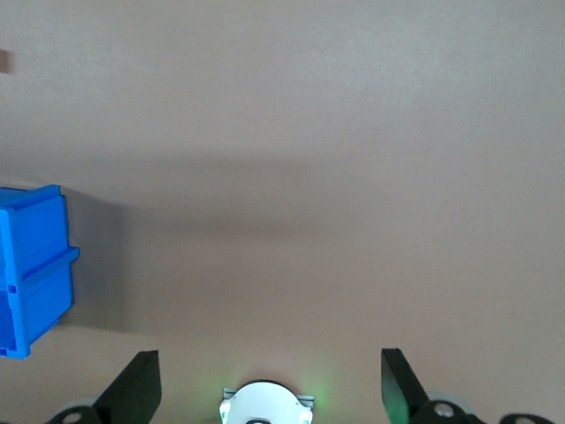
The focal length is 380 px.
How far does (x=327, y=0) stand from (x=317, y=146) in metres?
0.213

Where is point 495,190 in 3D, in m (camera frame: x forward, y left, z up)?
(0.597, -0.346, 0.036)

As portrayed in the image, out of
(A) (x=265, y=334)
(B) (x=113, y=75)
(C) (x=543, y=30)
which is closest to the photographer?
(C) (x=543, y=30)

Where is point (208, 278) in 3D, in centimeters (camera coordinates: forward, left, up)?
(70.3, 13.7, -12.4)

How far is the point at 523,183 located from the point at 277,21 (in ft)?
1.518

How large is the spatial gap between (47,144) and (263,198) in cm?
38.8

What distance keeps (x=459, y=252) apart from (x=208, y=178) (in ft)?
1.471

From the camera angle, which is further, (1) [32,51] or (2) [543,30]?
(1) [32,51]

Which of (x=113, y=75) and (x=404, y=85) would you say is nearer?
(x=404, y=85)

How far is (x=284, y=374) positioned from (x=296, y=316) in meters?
0.137

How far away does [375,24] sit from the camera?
55.3 centimetres

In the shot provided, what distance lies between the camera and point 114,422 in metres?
0.114

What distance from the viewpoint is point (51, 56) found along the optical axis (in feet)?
2.043

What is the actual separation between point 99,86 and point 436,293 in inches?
26.52

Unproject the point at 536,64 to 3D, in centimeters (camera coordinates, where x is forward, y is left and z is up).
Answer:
(54.1, -37.5, 21.8)

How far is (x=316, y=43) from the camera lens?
57.0 cm

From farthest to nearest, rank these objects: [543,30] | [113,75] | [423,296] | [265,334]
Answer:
[265,334] → [423,296] → [113,75] → [543,30]

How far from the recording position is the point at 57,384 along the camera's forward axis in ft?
2.687

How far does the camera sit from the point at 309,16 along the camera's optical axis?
56.0cm

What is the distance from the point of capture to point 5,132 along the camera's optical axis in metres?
0.669

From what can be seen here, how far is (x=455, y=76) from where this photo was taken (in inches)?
21.99

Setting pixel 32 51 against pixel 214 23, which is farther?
pixel 32 51

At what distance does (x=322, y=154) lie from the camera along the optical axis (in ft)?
2.017
